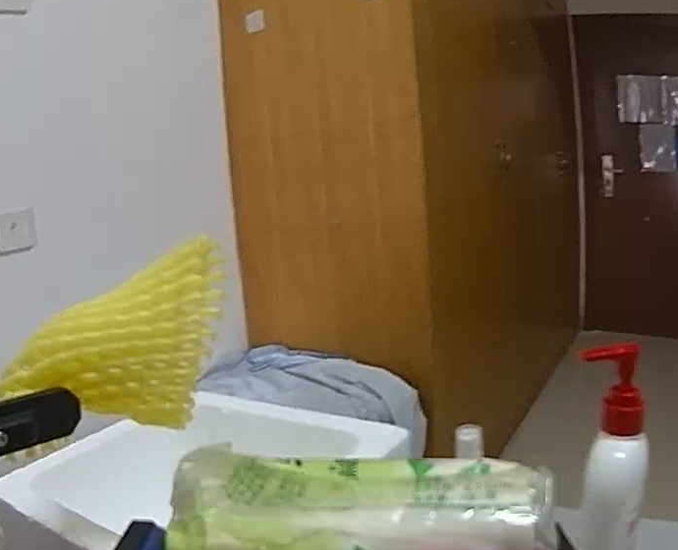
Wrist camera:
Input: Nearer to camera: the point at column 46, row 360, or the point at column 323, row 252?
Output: point at column 46, row 360
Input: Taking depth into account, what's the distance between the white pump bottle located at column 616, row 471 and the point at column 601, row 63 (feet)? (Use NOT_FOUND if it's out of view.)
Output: 12.1
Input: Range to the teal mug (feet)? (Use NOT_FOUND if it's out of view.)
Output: NOT_FOUND
